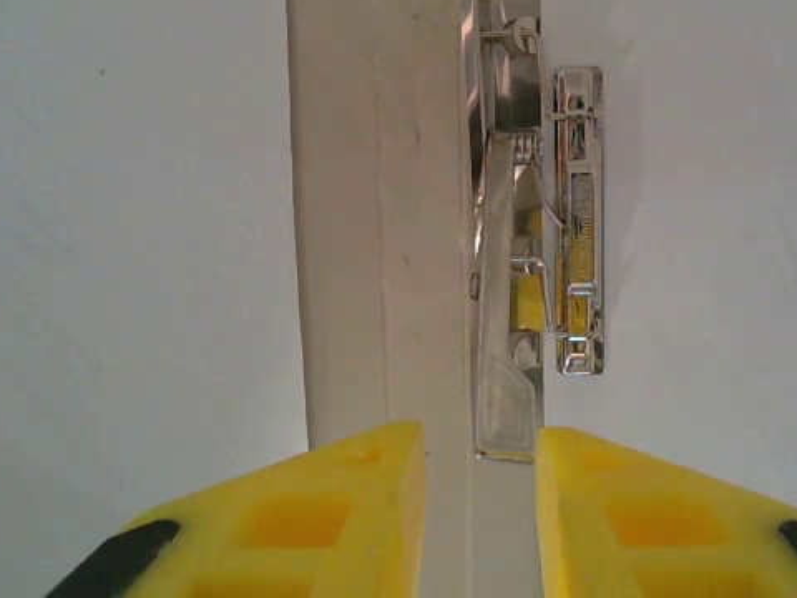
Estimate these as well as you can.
If the arm is centered on the folder at (371, 133) and needs to be centered on the metal clip at (520, 233), does it move left or right in the camera view?
Right.
If the folder at (371, 133) were stacked directly on top of the metal clip at (520, 233), which way would the folder at (371, 133) have to shift sideways in the image: left or right?
Right.
